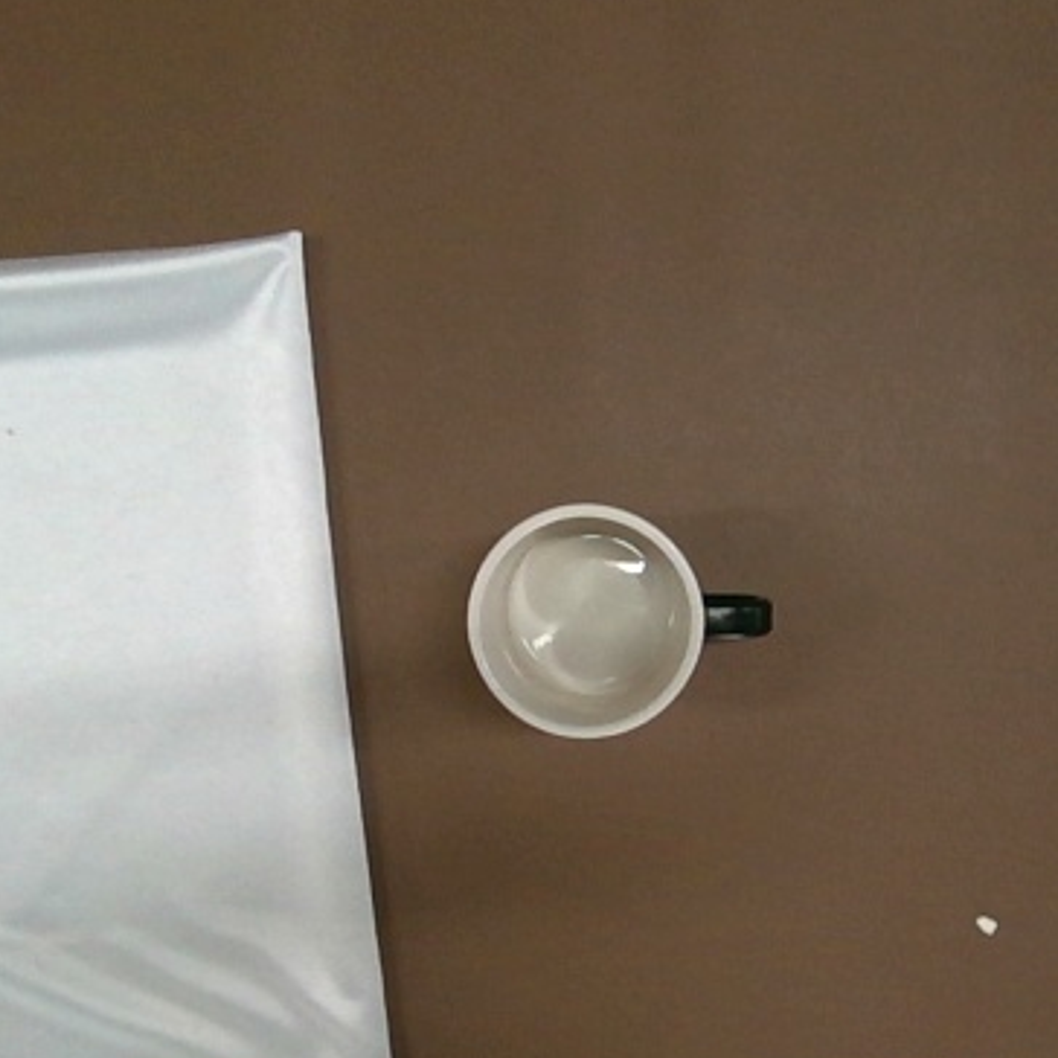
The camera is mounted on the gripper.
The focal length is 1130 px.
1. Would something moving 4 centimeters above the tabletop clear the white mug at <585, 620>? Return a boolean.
false
